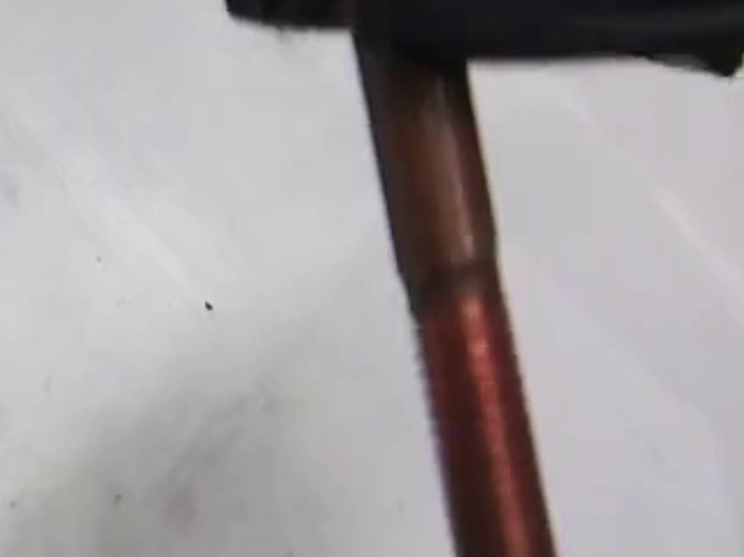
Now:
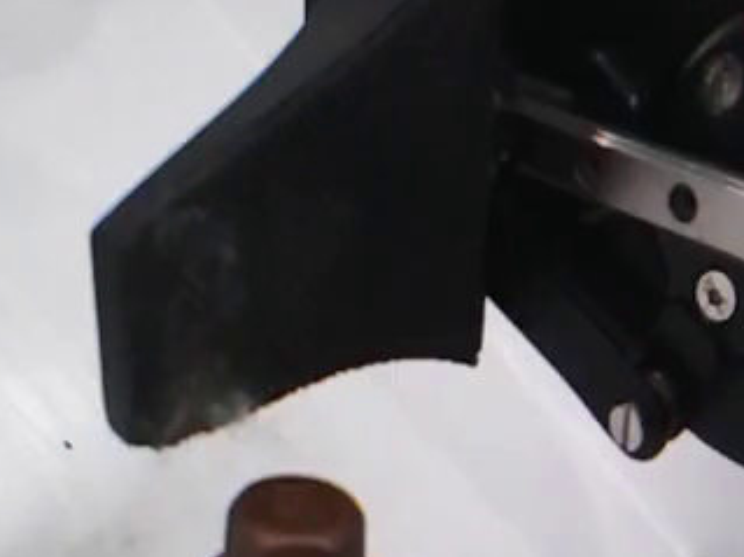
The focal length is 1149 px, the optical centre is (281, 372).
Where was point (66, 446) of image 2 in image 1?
[207, 307]
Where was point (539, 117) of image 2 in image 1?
moved
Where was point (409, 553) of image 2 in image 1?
[569, 428]
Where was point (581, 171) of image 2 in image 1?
moved
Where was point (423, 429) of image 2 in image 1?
[589, 300]
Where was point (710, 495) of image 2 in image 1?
out of view
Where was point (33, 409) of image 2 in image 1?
[176, 270]
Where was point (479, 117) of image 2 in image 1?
moved
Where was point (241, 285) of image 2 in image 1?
moved
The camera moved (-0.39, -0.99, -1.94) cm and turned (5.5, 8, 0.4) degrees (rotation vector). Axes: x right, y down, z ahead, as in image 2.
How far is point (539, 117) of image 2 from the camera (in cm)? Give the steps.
Same point in image 1: it moved, so can't triangulate
Depth ≈ 15.3 cm
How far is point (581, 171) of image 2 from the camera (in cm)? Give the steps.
Same point in image 1: it moved, so can't triangulate
Depth ≈ 15.1 cm
